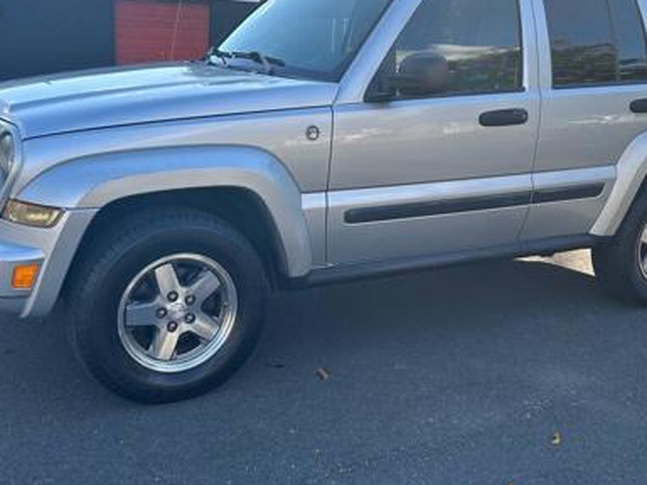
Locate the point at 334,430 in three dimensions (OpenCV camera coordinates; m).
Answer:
(0.05, 0.82, 3.63)

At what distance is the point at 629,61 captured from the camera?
4.75 m

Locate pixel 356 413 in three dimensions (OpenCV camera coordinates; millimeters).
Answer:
(151, 779, 3783)

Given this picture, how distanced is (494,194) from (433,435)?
1396mm

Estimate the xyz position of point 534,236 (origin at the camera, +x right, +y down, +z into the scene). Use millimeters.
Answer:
(1207, -35, 4665)

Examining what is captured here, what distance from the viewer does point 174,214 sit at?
366cm

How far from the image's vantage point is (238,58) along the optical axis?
4.59 metres

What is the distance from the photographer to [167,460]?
335 centimetres

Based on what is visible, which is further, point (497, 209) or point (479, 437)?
point (497, 209)

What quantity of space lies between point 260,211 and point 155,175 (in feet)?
1.79

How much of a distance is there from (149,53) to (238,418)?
21.2 metres

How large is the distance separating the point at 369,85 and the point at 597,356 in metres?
1.95

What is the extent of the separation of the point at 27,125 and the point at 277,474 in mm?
1761

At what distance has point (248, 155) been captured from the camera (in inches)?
145

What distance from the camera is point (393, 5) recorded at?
4060 mm

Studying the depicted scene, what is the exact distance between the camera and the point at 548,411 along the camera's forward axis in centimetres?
383

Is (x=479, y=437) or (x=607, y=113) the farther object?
(x=607, y=113)

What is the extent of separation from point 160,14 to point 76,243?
21184mm

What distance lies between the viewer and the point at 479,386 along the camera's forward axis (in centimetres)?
408

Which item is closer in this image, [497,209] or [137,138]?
[137,138]

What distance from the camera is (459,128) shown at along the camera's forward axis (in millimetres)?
4150
